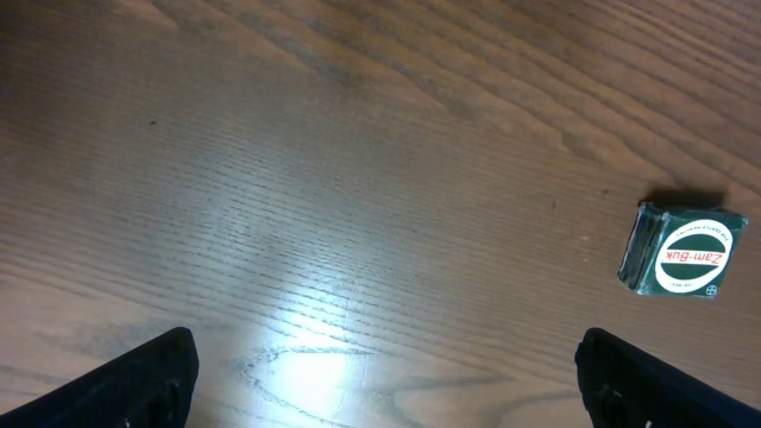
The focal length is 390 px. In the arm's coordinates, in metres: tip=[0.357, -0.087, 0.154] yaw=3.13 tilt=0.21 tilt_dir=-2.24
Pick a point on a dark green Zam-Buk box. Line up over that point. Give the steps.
Dark green Zam-Buk box: at (683, 241)
Going straight down, the gripper lands at: (349, 194)
Gap right in the image ≈ 0.222 m
Gap up in the image ≈ -0.030 m
Image right, in the arm's axes = (cos(yaw), sin(yaw)) = (cos(3.13), sin(3.13)) = (-1.000, 0.012)
Image up, in the arm's axes = (-sin(yaw), cos(yaw)) = (-0.012, -1.000)
Move = gap right × image right + gap up × image up = 0.222 × (-1.000, 0.012) + (-0.030) × (-0.012, -1.000) = (-0.222, 0.033) m
Goal = tip + move = (0.357, -0.087) + (-0.222, 0.033) = (0.135, -0.054) m
Distance to move = √((-0.222)² + 0.033²) = 0.224 m
Already lined up (within 0.02 m)? 0.224 ≥ 0.02, so no
